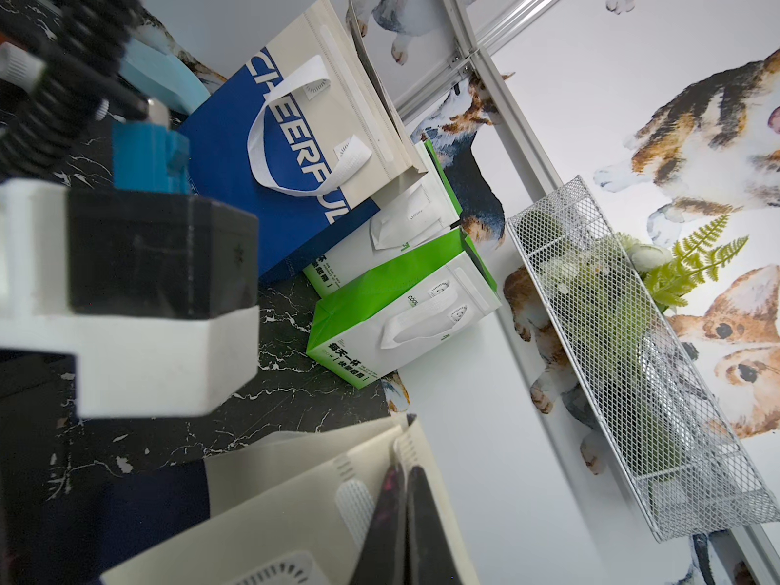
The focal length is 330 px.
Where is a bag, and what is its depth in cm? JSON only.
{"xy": [420, 297], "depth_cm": 41.4}
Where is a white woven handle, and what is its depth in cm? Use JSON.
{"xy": [313, 71], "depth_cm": 33.8}
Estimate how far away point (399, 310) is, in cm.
41.9
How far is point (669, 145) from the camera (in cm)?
49.5
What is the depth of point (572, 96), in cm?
57.0
